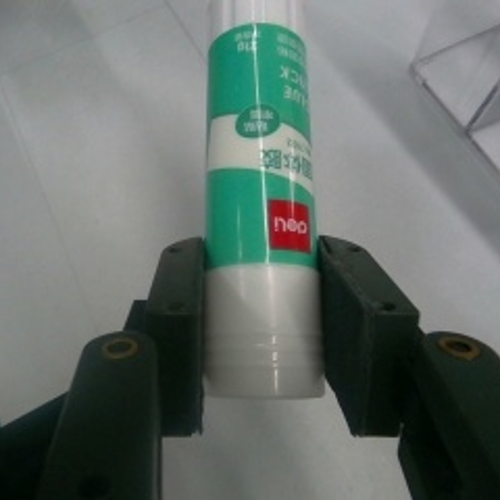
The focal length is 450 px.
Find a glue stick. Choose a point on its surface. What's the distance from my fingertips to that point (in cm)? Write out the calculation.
Where the fingertips would meet: at (255, 276), depth ≈ 11.2 cm
Glue stick: at (261, 276), depth ≈ 7.6 cm
Ahead = object depth − fingertip depth = 7.6 − 11.2 = -3.6 cm
Right of the fingertips ≈ -0.2 cm
Down from the fingertips ≈ -0.2 cm
Distance = √(ahead² + right² + down²) = √((-3.6)² + (-0.2)² + (-0.2)²) = 3.6 cm
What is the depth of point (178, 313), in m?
0.067
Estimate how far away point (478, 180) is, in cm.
18.0
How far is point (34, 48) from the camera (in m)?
0.225
